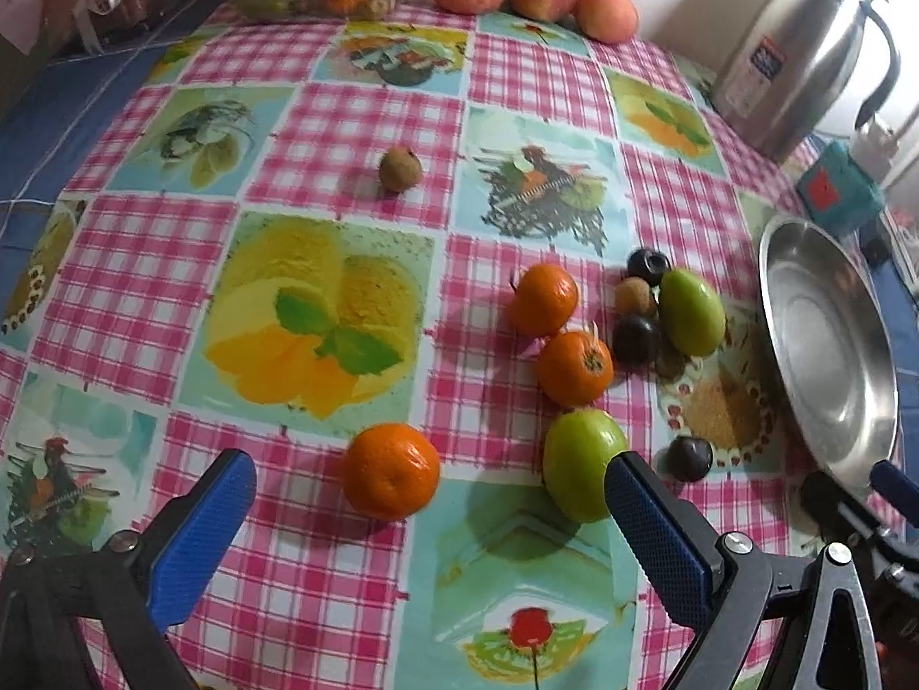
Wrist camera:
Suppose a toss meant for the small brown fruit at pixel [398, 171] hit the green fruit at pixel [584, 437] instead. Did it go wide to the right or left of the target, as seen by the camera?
right
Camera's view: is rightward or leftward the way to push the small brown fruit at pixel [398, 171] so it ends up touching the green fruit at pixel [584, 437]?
rightward
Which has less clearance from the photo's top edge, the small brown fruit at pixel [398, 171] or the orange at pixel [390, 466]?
the small brown fruit
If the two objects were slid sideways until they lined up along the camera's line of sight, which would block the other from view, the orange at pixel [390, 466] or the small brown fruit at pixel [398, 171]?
the orange
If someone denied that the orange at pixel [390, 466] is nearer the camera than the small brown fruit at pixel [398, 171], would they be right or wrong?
wrong
